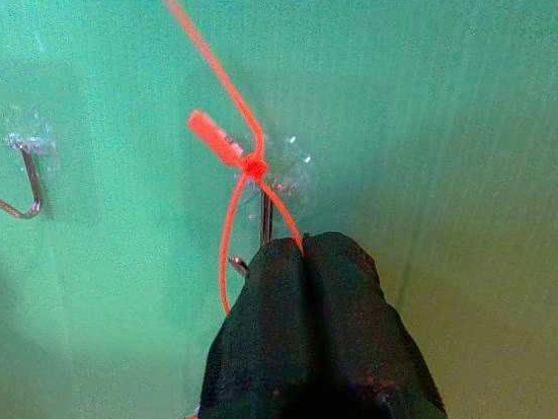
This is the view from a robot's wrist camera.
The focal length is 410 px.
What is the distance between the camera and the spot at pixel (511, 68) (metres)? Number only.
0.07
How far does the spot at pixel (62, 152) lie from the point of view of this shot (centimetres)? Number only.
13
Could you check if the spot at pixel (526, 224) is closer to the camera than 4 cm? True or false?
False
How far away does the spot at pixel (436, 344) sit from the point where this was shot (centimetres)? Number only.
10
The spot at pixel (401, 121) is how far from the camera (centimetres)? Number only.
8
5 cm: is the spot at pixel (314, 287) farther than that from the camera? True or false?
True
